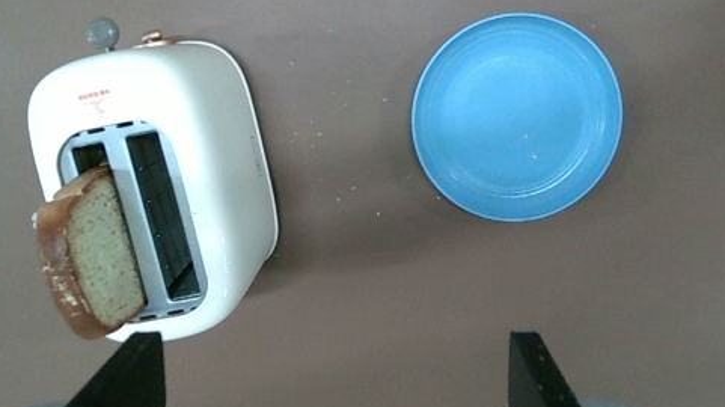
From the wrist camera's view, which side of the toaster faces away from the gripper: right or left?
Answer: left
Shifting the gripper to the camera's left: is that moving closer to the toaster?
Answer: yes
